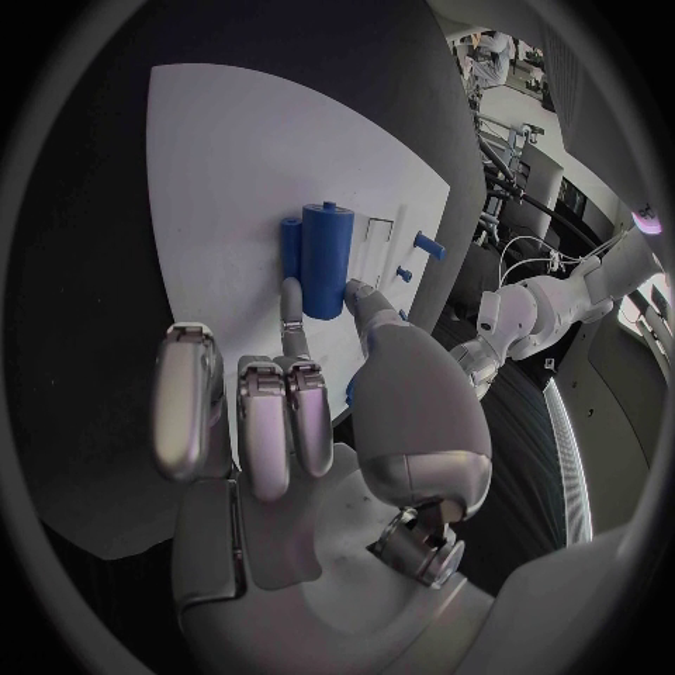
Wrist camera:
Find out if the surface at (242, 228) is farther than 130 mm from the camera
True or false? False.
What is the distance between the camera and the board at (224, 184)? About 80 mm.
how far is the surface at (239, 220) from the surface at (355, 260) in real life About 112 mm.
